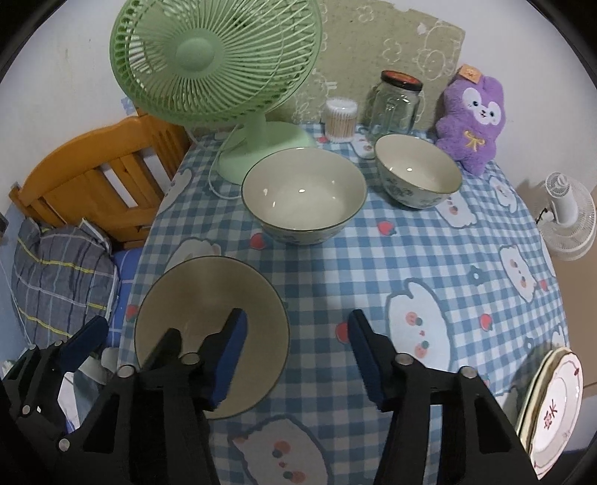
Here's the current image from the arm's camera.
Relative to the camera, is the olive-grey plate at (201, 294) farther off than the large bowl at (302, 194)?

no

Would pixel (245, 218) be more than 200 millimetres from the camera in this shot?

yes

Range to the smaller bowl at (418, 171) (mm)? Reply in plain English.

By my estimate, the smaller bowl at (418, 171) is 286 millimetres from the camera.

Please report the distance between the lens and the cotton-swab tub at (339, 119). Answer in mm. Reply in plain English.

The estimated depth of the cotton-swab tub at (339, 119) from the camera is 329 millimetres.

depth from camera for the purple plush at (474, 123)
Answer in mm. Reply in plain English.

The estimated depth of the purple plush at (474, 123) from the camera is 269 millimetres.

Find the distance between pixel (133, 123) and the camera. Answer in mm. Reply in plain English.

In camera coordinates, pixel (133, 123) has a depth of 324 millimetres.

